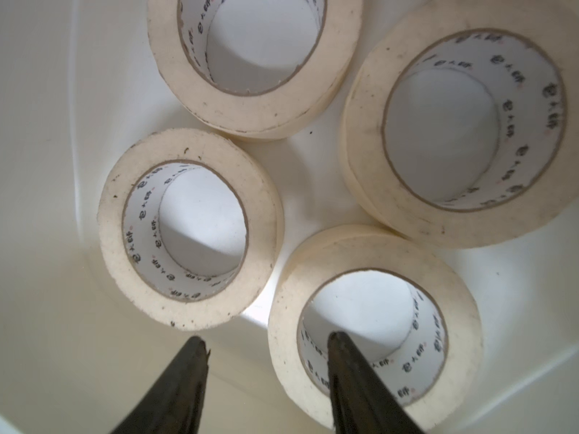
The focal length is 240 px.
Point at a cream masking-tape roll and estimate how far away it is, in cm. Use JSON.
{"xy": [427, 368], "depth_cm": 14.5}
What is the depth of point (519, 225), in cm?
12.4
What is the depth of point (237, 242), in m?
0.180
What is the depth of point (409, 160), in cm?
15.9
